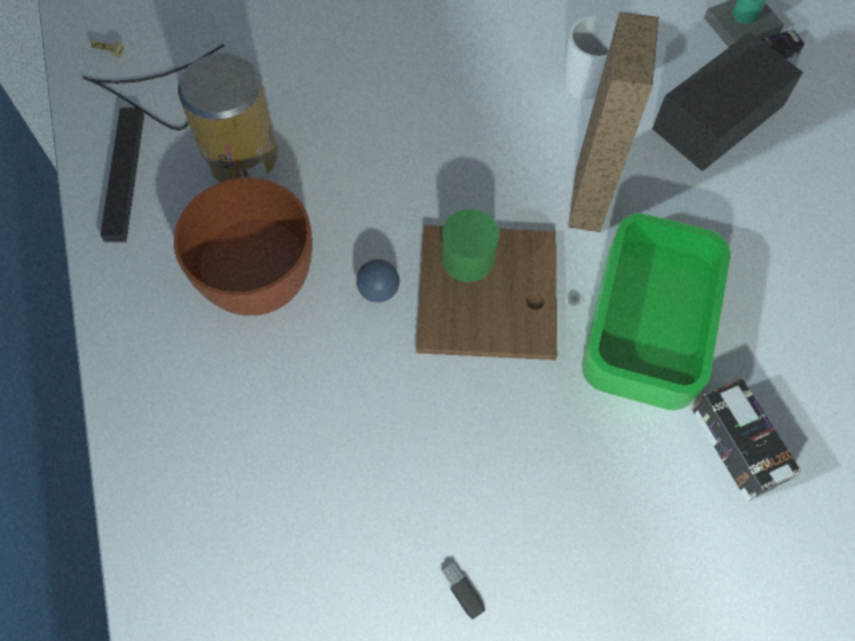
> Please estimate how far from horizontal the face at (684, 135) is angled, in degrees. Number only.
90
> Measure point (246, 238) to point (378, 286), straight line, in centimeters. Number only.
14.6
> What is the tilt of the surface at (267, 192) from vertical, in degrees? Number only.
4
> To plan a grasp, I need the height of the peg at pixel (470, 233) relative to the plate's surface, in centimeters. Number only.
4.5
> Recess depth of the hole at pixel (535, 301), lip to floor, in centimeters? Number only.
0.8
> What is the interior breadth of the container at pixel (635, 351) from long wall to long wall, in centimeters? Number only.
8.8
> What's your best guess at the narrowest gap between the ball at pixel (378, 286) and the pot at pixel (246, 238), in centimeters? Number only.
4.3
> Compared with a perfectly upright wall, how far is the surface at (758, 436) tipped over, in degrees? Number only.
90
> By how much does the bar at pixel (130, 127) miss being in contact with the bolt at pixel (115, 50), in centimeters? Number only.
7.3
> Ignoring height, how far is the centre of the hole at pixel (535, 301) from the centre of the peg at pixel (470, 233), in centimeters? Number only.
7.5
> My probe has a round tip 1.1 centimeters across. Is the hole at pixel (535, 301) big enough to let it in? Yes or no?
yes
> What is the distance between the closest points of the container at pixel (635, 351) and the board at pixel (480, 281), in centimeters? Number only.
2.3
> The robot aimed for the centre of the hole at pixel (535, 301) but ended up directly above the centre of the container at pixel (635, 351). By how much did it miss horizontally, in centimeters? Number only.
10.7
